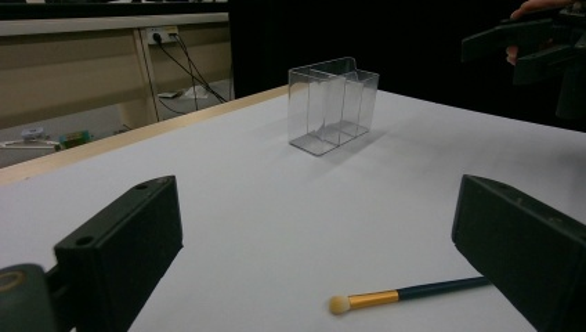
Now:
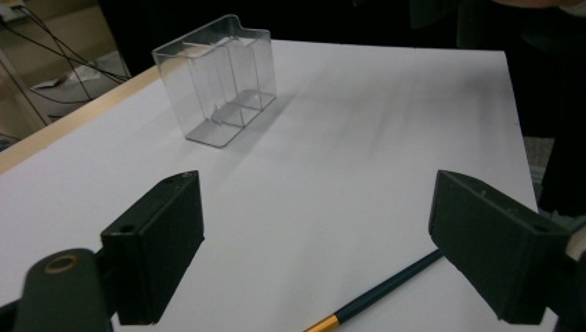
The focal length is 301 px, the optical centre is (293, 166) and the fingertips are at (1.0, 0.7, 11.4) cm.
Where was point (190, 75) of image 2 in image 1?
[307, 96]
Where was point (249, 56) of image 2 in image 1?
[359, 90]
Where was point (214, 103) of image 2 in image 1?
[320, 122]
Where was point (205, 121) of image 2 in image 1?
[306, 134]
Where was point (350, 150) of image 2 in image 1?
[431, 182]
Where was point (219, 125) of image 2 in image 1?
[319, 139]
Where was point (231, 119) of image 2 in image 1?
[328, 138]
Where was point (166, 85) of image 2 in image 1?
[290, 99]
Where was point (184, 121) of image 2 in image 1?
[291, 130]
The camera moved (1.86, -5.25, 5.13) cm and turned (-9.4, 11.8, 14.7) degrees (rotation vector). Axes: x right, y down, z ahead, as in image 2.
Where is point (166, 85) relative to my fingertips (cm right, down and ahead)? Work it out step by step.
Match in image 1: (290, 99)
Lens distortion: small
Corrected for the turn = (290, 99) rotated by (9.4, -11.8, -14.7) degrees = (200, 54)
Disparity in x = 200 - 166 = 34 px
Pixels from centre = 200 - 293 = -93 px
Depth = (focal length * move right - pixels from centre * move ahead) / disparity = (301 * 1.86 - (-93) * 5.13) / 34 = (559.86 - (-477.09)) / 34 = 1036.95 / 34 = 30.5 cm
Right of the camera = (x - centre x) * depth / focal length = (166 - 293) * 30.5 / 301 = -12.9 cm
Down from the camera = (y - centre y) * depth / focal length = (85 - 166) * 30.5 / 301 = -8.2 cm
From the fingertips = (right, down, depth) - fingertips = (-12.9, -8.2, 30.5) - (1.0, 0.7, 11.4) = (-13.9, -8.9, 19.1) cm
Between the fingers? no
